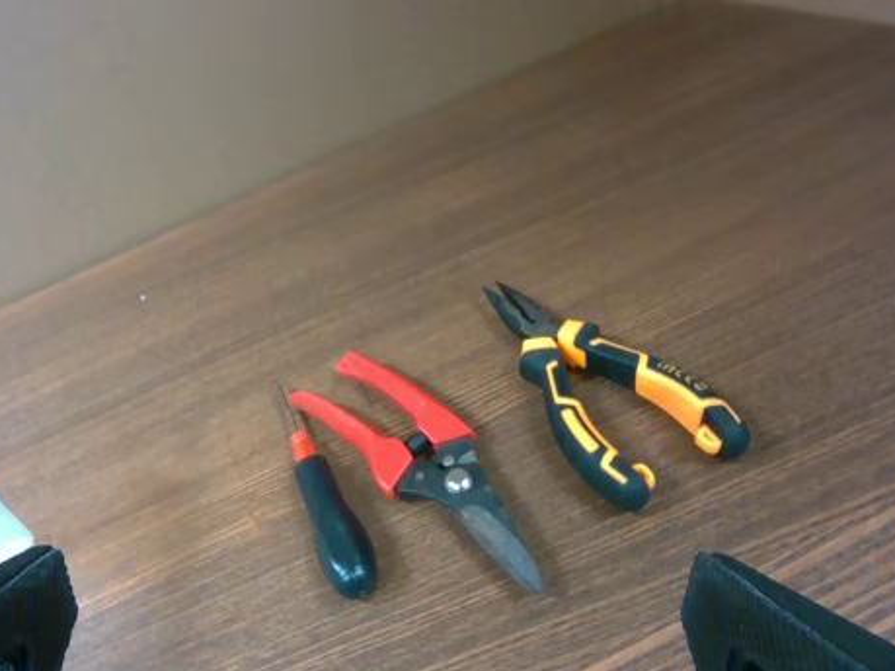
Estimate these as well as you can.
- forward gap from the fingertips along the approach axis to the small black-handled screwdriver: 14.8 cm
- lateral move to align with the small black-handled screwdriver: left by 2.4 cm
